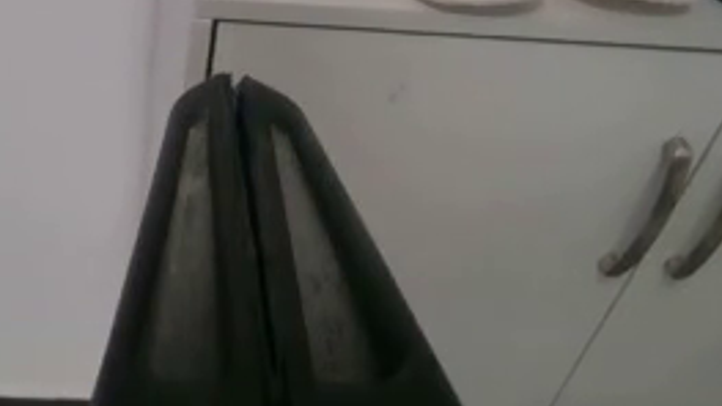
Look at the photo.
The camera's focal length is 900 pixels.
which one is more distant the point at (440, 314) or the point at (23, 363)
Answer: point at (23, 363)
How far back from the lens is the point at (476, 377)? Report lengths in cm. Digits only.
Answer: 46.3
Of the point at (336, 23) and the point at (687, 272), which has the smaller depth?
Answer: point at (336, 23)
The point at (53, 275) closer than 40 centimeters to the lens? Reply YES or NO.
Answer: NO
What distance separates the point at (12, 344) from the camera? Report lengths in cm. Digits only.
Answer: 70.4
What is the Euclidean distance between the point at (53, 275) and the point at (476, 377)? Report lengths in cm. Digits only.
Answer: 34.8
